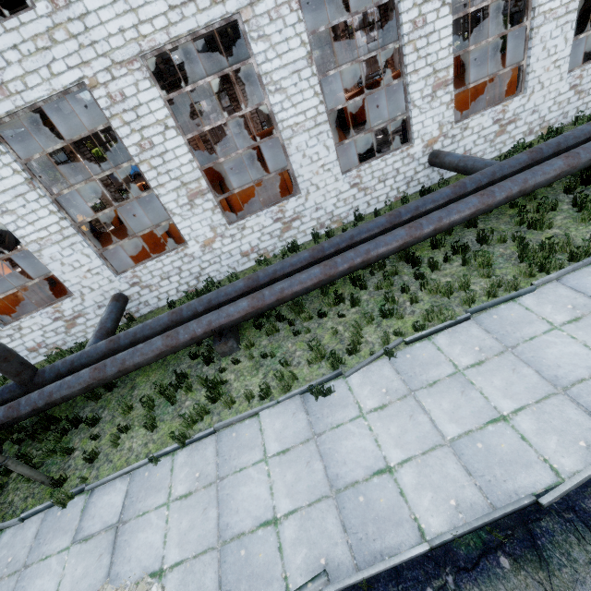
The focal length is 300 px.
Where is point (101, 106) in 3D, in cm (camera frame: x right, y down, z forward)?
(-537, -522, 816)

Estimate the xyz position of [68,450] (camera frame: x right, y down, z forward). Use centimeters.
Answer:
(-557, 380, 726)

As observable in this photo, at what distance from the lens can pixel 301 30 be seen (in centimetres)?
834

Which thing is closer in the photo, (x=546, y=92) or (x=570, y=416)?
(x=570, y=416)

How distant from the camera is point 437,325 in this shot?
6512 millimetres

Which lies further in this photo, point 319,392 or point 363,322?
point 363,322

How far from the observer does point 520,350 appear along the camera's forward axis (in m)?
5.47

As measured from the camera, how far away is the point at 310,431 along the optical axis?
564 centimetres

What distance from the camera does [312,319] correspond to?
8.08 m

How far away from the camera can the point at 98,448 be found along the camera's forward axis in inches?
283

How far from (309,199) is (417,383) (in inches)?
301

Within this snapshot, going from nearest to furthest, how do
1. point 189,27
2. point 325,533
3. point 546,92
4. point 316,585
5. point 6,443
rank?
1. point 316,585
2. point 325,533
3. point 189,27
4. point 6,443
5. point 546,92

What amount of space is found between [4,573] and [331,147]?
13160 millimetres

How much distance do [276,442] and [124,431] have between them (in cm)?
401

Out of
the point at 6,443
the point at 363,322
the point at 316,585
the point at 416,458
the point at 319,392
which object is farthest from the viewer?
the point at 6,443

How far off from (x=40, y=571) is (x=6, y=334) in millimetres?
8872

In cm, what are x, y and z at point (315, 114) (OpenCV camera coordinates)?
(64, -582, 952)

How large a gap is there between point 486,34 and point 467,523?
36.7 m

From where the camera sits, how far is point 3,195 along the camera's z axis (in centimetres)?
868

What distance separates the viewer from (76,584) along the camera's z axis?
196 inches

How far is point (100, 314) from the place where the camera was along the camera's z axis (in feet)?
37.2

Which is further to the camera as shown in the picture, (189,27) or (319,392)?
(189,27)

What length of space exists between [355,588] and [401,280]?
6.35 metres
